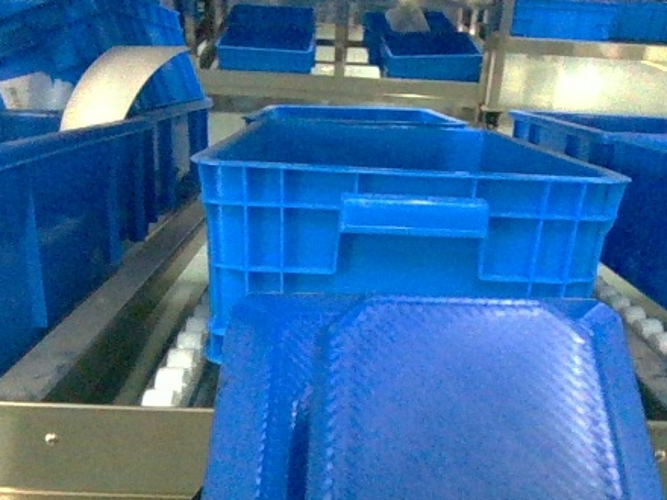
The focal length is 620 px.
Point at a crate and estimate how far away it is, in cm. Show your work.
Position in the image: (320, 205)
Endpoints: (209, 245), (619, 175)
Size in pixels = sqrt((619 - 209)**2 + (245 - 175)**2) = 416 px
Actual size ~ 30.1 cm
Depth = focal length * actual size / size in pixels = 620 * 30.1 / 416 = 44.9 cm
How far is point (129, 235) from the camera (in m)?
0.763
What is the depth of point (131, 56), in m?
0.761
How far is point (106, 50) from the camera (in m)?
0.802
